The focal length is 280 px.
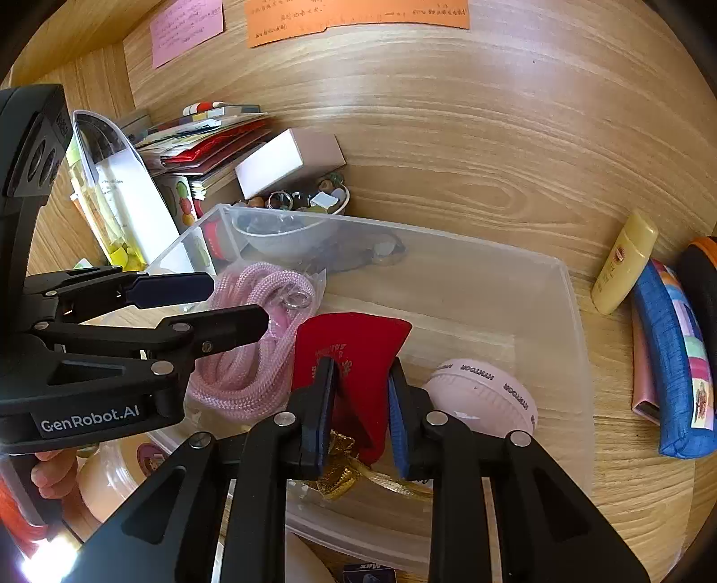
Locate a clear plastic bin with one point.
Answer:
[565,287]

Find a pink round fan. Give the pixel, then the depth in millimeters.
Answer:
(484, 390), 98 millimeters

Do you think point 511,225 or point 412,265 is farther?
point 511,225

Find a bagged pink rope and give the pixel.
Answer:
[251,358]

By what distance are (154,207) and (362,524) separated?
0.294 meters

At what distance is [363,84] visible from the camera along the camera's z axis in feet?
0.616

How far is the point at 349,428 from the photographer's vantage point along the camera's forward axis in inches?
4.17

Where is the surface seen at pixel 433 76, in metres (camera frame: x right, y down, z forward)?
(0.063, -0.177, 0.163)

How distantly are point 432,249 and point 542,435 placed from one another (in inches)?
5.59

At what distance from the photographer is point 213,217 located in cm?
19.5

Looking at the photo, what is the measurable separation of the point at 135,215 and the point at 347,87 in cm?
26.1

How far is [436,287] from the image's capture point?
0.182 m

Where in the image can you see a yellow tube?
[623, 265]

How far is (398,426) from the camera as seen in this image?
3.23 inches

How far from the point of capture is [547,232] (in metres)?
0.214

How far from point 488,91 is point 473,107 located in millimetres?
20

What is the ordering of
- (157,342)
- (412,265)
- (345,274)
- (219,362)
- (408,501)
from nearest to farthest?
(157,342) < (408,501) < (219,362) < (412,265) < (345,274)

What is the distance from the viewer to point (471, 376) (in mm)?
106

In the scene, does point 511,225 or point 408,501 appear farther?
point 511,225

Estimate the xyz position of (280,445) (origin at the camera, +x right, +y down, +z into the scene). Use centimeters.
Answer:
(-2.1, 4.2, 6.8)

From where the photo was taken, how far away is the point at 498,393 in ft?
0.311

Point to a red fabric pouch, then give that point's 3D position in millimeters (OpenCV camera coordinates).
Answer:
[353, 345], at (0, 21, 119)
